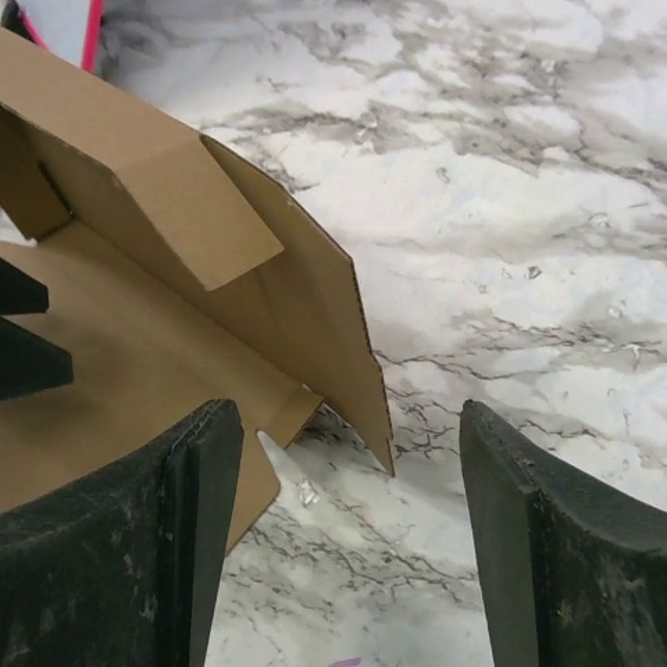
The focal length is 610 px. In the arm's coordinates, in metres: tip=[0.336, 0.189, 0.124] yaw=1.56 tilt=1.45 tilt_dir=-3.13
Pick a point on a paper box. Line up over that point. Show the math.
Paper box: at (167, 209)
Spot straight below the gripper: (399, 531)
Gap right in the picture ≈ -0.042 m
Gap up in the picture ≈ 0.046 m
Picture right, in the arm's axes = (cos(yaw), sin(yaw)) = (cos(1.56), sin(1.56)) = (0.011, 1.000)
Picture up, in the arm's axes = (-sin(yaw), cos(yaw)) = (-1.000, 0.011)
Move = gap right * picture right + gap up * picture up = -0.042 * (0.011, 1.000) + 0.046 * (-1.000, 0.011) = (-0.046, -0.041) m
Target = tip + move = (0.336, 0.189) + (-0.046, -0.041) = (0.290, 0.148) m
Distance to move = sqrt((-0.046)^2 + (-0.041)^2) = 0.062 m
Already lined up (within 0.02 m)? 0.062 >= 0.02, so no
